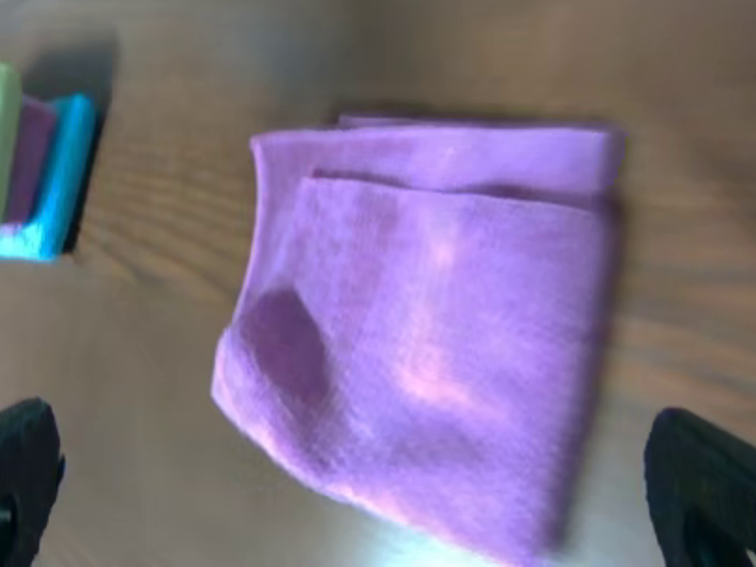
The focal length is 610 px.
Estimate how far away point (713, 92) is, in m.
0.230
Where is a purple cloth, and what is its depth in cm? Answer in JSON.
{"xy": [412, 345], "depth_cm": 24.5}
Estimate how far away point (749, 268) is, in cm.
20.9
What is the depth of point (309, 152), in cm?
29.1
